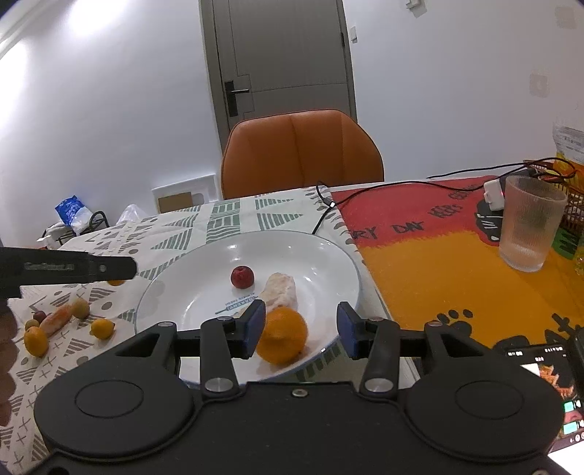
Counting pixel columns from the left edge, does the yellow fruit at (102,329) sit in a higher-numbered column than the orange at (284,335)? No
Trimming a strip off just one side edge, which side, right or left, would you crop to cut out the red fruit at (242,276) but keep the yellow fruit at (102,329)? Right
